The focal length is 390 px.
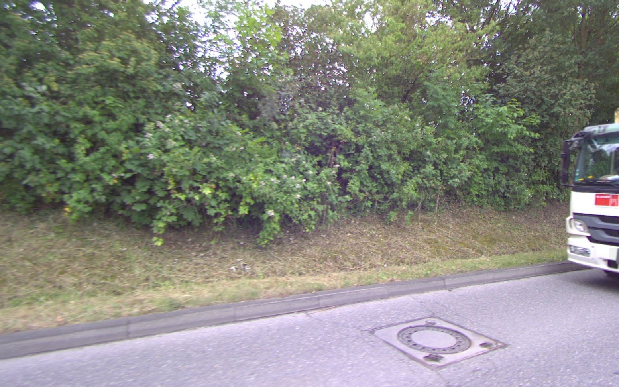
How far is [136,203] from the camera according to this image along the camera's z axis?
19.4 feet

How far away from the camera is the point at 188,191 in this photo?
5.88 meters

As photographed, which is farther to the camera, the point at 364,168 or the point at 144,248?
the point at 364,168

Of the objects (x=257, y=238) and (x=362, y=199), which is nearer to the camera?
(x=257, y=238)

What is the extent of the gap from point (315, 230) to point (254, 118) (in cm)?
232

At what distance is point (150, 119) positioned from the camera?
6.33m

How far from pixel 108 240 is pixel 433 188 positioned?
6538mm

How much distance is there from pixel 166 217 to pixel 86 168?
1.32m

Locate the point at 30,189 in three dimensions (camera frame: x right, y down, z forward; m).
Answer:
(-3.83, -0.05, 5.74)

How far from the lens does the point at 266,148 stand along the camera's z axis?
285 inches

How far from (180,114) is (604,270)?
760 cm

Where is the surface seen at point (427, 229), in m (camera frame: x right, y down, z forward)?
(2.49, 0.74, 8.16)

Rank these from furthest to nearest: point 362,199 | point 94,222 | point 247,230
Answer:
point 362,199, point 247,230, point 94,222

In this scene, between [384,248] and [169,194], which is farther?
[384,248]

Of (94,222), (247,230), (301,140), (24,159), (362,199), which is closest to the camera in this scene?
(24,159)

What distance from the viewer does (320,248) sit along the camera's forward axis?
22.4ft

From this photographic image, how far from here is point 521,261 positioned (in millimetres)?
6497

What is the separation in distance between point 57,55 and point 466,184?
8519 mm

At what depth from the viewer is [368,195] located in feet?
27.0

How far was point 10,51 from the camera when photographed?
577cm

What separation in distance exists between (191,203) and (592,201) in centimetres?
640

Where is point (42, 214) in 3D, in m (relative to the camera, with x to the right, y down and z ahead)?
(-3.86, 0.29, 6.05)

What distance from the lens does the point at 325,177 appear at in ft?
25.3
